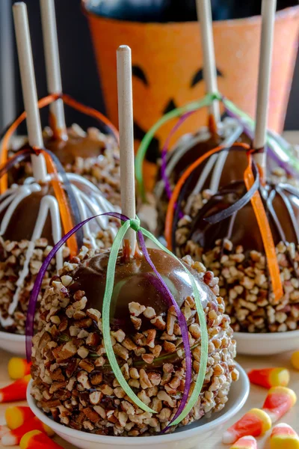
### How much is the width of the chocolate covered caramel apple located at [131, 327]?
8.0 cm

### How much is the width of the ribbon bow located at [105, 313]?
7.3 cm

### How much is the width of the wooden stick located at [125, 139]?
0.6 cm

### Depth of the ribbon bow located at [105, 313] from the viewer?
45.0 cm

